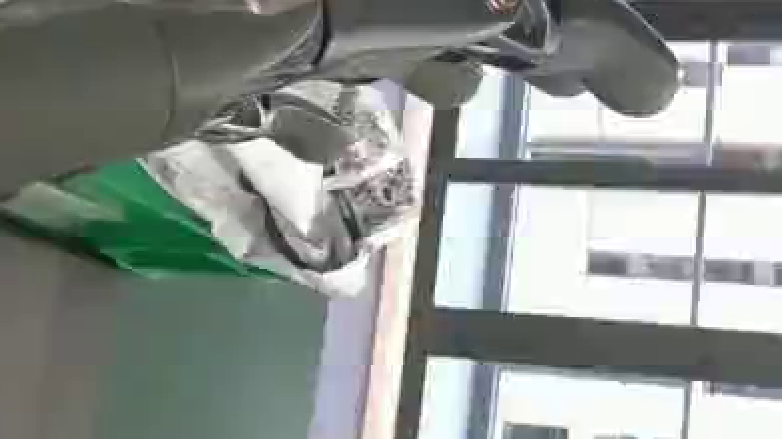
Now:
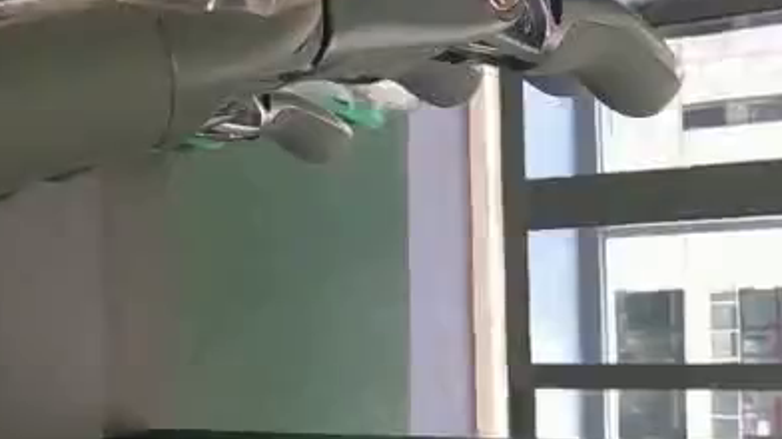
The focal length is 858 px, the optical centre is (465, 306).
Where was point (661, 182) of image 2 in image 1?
[559, 327]
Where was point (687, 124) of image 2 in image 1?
[591, 271]
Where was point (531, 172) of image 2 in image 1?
[438, 300]
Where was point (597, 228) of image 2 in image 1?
[494, 362]
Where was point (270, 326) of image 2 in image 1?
out of view
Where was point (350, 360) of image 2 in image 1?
out of view
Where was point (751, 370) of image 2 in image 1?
out of view
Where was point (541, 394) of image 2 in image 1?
out of view
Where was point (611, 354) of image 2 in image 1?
out of view
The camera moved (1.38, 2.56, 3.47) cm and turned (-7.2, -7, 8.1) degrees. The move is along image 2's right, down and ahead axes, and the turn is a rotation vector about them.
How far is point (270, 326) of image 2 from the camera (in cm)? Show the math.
Same point in image 1: out of view, so can't triangulate
Estimated depth: about 48.1 cm
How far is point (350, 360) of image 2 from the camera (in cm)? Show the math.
Same point in image 1: out of view, so can't triangulate
Estimated depth: about 56.8 cm
